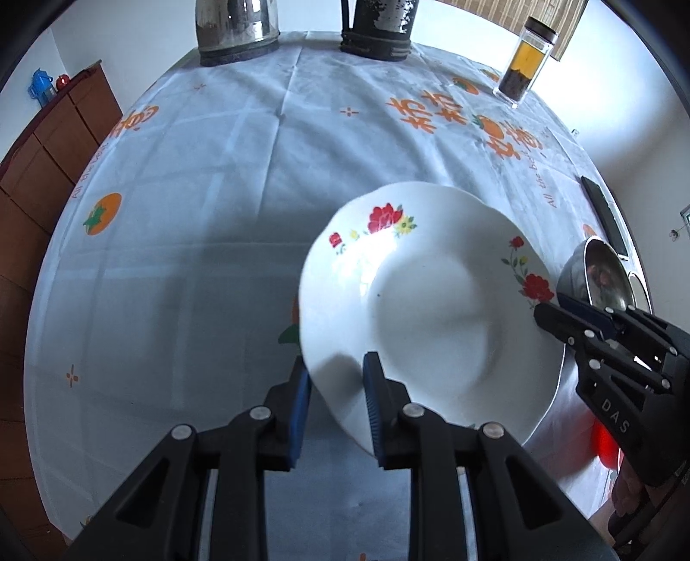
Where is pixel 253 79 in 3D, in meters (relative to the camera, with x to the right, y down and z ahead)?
(-0.122, -0.312, 0.272)

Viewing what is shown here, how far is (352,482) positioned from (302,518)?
4.4cm

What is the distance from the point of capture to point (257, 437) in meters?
0.067

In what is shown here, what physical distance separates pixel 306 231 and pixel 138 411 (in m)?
0.184

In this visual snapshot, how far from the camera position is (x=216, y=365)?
153mm

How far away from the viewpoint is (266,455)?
0.214 ft

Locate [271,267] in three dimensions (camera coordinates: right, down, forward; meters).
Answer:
(-0.045, -0.019, 0.178)

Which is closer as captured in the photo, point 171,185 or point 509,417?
point 509,417

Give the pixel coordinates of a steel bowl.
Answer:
[600,268]

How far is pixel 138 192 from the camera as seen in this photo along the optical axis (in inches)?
7.62

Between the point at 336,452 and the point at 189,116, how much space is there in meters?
0.383

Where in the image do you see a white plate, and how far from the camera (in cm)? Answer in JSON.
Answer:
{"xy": [431, 315], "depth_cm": 15.8}

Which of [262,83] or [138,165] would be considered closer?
[138,165]

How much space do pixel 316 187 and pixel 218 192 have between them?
8.5 cm

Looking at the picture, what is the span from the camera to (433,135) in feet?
0.807

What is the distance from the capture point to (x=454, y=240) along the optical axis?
0.168m

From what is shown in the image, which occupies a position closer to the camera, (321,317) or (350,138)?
(321,317)

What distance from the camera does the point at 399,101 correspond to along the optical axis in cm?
26.7

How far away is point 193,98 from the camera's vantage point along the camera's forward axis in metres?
0.253
